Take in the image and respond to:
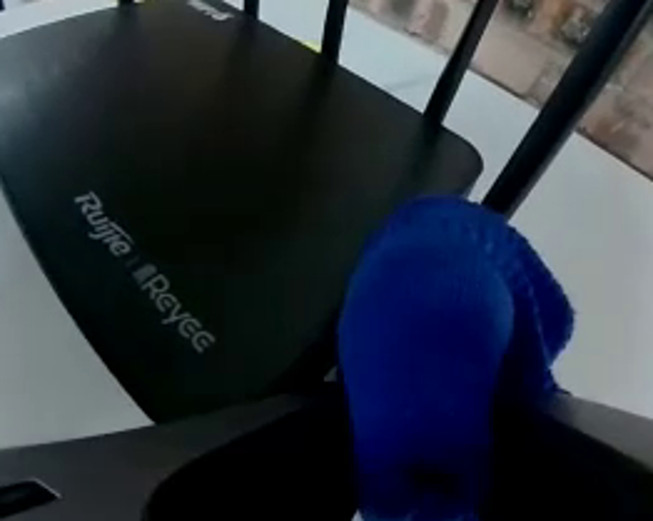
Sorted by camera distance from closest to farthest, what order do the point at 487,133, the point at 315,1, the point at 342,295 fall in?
1. the point at 342,295
2. the point at 487,133
3. the point at 315,1

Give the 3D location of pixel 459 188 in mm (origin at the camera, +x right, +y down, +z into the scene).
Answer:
(59, -32, 158)

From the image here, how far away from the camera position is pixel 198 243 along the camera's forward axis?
125mm

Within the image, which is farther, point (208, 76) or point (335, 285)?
point (208, 76)

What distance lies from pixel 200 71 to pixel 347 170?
0.337 ft

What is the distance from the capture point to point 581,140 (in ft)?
0.991

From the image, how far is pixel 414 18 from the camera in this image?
14.19 inches

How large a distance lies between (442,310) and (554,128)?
69 millimetres

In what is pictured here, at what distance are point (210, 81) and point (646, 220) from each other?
34.4 centimetres

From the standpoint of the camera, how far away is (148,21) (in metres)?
0.211

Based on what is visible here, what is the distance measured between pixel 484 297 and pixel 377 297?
27 mm

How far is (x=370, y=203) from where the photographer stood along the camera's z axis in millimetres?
146

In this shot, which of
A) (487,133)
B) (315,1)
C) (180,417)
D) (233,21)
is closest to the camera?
(180,417)

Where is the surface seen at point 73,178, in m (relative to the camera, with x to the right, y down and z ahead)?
(-0.096, -0.027, 0.133)

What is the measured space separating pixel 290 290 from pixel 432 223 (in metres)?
0.049

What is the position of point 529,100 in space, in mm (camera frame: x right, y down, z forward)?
(208, -165, 329)

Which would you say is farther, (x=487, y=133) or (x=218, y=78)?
(x=487, y=133)

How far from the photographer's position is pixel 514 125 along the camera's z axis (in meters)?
0.299

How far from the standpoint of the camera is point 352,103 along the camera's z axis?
0.187 metres

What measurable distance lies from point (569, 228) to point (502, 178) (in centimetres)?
15.1

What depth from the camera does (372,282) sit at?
0.097m

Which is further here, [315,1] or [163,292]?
[315,1]

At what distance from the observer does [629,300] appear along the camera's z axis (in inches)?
7.65
